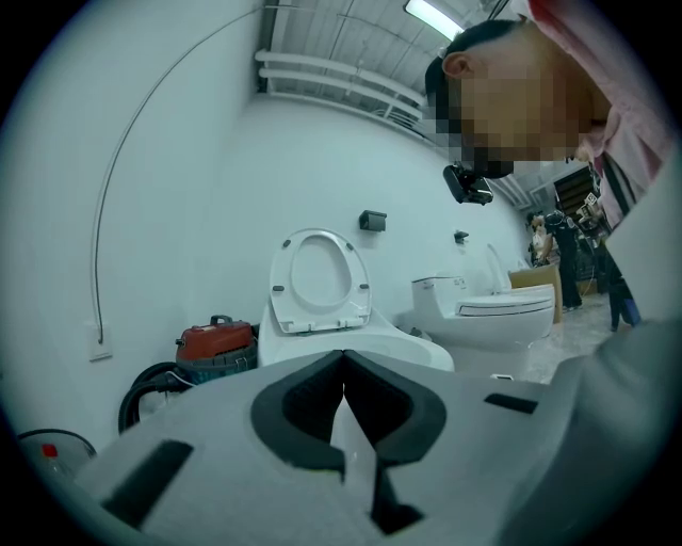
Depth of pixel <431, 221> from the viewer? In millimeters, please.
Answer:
Depth: 1409 mm.
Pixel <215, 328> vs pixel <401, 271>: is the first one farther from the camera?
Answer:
Nope.
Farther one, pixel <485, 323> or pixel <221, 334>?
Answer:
Probably pixel <485, 323>.
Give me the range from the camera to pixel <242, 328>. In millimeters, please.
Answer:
It's about 533 mm away.
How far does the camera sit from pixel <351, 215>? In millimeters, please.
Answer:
That's 1114 mm.
